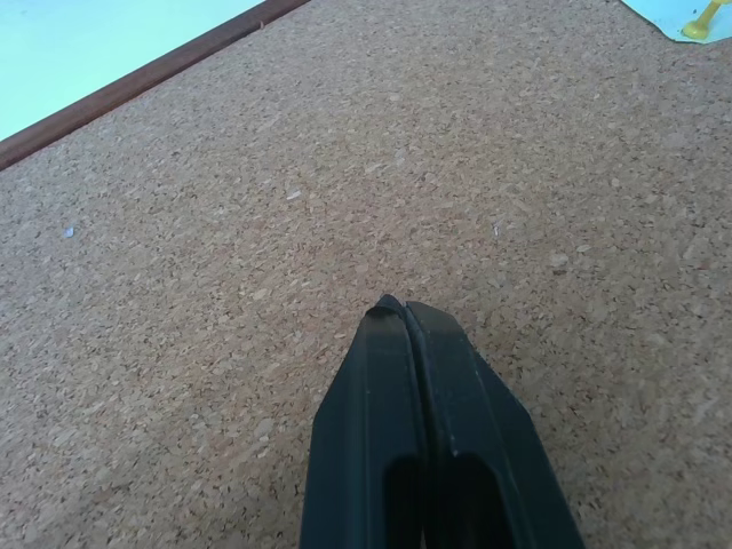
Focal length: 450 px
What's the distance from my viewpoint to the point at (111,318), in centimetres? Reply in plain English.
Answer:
The z-distance from the camera to the point at (111,318) is 12.2 cm.
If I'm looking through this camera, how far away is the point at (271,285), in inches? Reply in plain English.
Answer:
In camera coordinates, the point at (271,285) has a depth of 4.6 in.
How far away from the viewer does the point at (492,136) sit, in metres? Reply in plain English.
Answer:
Relative to the camera, the point at (492,136) sits at a depth of 0.135 m.
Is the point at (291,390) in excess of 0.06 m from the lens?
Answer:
Yes
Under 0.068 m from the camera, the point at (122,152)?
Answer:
No
